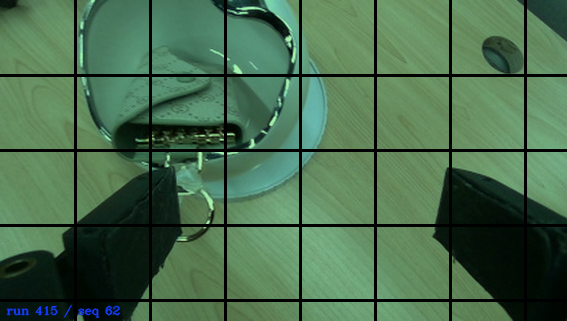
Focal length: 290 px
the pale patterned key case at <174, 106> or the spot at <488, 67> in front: The pale patterned key case at <174, 106>
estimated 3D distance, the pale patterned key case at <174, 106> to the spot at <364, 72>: 19.7 centimetres
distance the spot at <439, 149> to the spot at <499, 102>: 9.4 centimetres
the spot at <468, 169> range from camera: 26.5 centimetres
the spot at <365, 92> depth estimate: 27.5 centimetres
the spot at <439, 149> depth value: 26.7 centimetres
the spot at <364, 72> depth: 28.1 centimetres
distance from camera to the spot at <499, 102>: 29.3 centimetres
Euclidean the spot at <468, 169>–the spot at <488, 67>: 12.3 centimetres
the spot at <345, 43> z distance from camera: 29.0 centimetres
